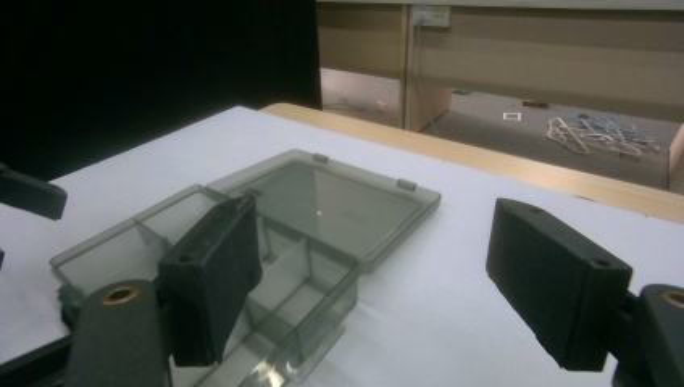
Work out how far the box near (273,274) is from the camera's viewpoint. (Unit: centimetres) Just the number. 24.7
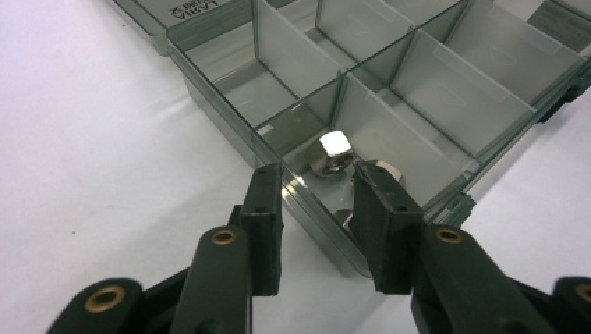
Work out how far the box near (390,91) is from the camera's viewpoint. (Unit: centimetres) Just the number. 17.9
